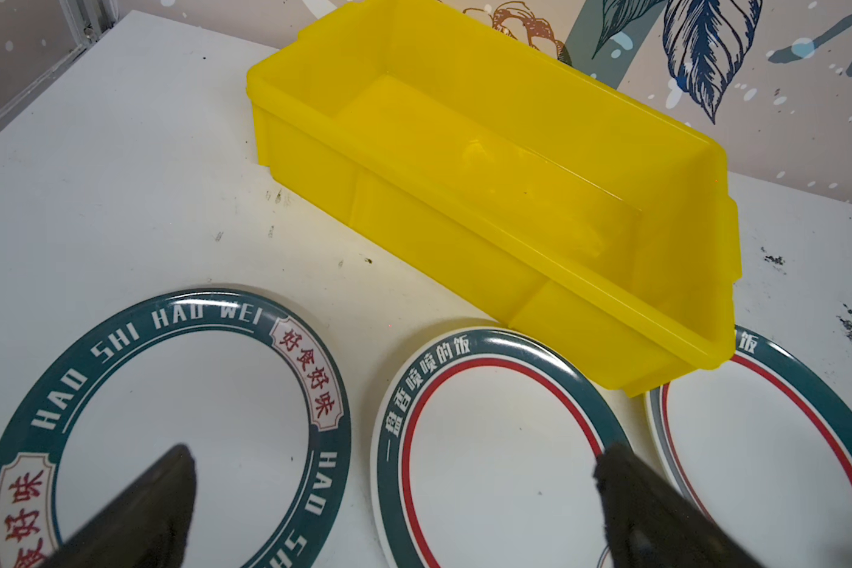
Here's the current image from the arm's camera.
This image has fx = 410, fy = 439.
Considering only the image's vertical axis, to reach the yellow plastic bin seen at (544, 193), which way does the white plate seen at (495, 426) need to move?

up

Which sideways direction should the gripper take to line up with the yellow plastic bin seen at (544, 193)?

right

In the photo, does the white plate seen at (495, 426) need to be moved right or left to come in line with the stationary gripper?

left

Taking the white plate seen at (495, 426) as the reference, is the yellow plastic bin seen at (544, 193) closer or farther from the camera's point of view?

farther

